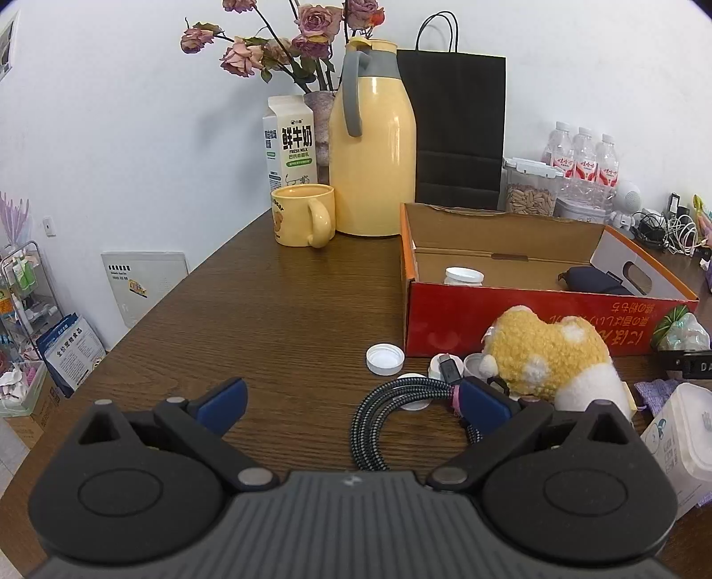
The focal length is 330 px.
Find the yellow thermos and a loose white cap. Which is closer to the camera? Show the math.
Yellow thermos: at (374, 156), depth ~ 44.8 cm
Loose white cap: at (385, 357), depth ~ 25.9 cm
Compare the depths: 25.9 < 44.8
Answer: loose white cap
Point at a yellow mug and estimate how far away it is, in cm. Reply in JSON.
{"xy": [302, 220], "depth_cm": 45.6}
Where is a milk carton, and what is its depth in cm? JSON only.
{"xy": [291, 142], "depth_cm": 52.7}
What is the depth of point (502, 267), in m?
0.417
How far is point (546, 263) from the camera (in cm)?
43.1
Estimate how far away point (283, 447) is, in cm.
19.7
